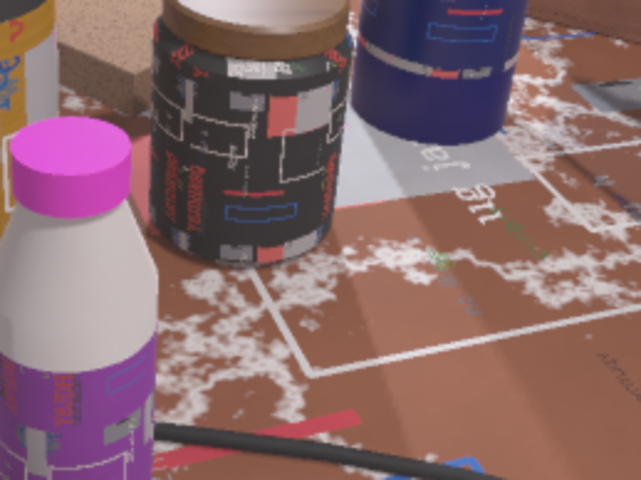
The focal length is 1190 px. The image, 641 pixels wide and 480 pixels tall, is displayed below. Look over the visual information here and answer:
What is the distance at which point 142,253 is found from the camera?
0.333 meters

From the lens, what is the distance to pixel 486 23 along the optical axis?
0.586 meters

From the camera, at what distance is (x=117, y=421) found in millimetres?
346

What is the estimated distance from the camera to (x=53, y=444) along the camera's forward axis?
1.127ft

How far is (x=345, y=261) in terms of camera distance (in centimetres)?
52.9

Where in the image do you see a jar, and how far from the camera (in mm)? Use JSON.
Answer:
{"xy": [248, 107], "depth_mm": 468}

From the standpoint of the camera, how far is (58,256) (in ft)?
1.036

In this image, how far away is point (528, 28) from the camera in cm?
76.3
